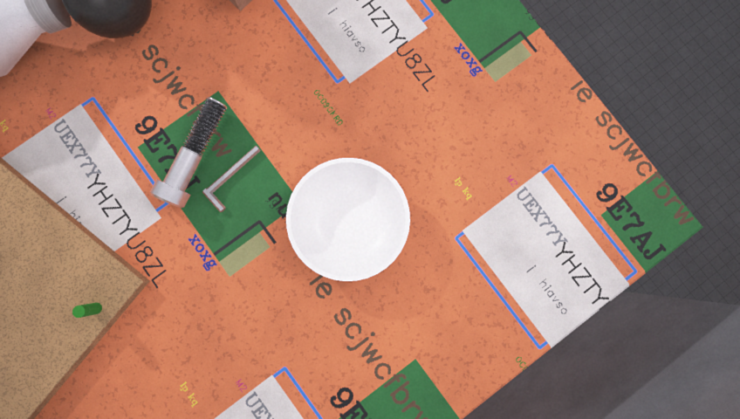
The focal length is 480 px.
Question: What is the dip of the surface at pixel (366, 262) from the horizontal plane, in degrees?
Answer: 51

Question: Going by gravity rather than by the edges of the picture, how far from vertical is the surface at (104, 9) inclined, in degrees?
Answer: 40

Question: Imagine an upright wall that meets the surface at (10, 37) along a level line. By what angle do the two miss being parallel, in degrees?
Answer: 23

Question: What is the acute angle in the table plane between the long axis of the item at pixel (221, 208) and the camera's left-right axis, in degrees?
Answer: 43

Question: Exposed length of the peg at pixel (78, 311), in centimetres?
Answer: 2

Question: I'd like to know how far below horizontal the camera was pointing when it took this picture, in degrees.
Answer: 84

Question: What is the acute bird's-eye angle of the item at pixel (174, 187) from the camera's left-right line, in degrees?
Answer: 65

